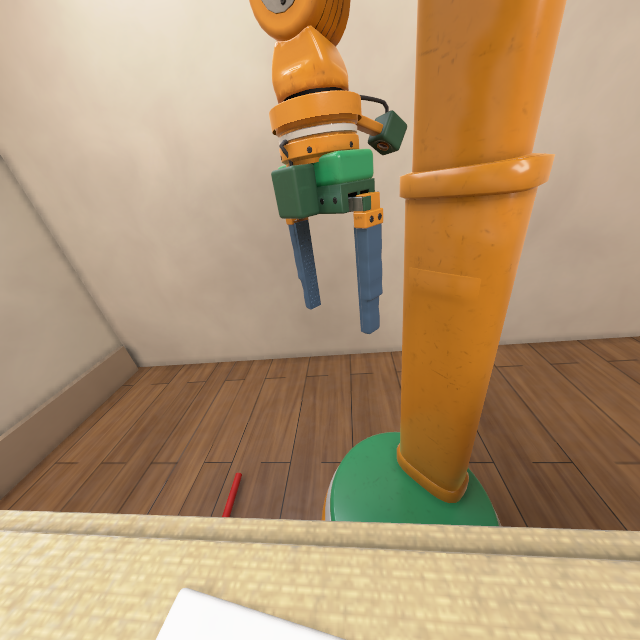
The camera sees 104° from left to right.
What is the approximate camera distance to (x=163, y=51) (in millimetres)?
817

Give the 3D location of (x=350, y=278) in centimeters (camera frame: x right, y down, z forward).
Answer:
(14.1, -19.1, 114.9)

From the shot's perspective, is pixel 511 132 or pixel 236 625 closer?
pixel 236 625

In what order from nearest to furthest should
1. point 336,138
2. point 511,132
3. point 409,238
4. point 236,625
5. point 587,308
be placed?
point 236,625 < point 336,138 < point 511,132 < point 409,238 < point 587,308

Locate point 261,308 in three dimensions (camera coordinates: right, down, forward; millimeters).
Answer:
(-298, -58, 1268)

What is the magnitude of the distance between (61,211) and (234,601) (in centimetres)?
162.2

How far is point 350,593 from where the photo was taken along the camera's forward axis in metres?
0.08

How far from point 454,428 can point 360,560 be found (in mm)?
428

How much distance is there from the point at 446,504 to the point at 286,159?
695mm

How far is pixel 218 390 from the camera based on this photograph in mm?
1259

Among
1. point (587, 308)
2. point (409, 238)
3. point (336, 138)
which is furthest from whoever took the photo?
point (587, 308)

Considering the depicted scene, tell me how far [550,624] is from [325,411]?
1024 mm

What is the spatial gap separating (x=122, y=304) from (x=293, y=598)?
1.63 metres

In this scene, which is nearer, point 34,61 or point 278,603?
point 278,603

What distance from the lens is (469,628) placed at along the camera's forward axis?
2.86 inches

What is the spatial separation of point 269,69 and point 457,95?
877mm

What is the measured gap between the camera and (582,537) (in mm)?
89

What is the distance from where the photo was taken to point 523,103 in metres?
0.23

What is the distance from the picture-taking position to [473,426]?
43.4cm

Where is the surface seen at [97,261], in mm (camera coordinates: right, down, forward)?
(-1084, -285, 1214)

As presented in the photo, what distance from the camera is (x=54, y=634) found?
84mm

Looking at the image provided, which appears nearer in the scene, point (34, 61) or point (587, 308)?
point (34, 61)

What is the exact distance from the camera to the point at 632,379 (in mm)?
974
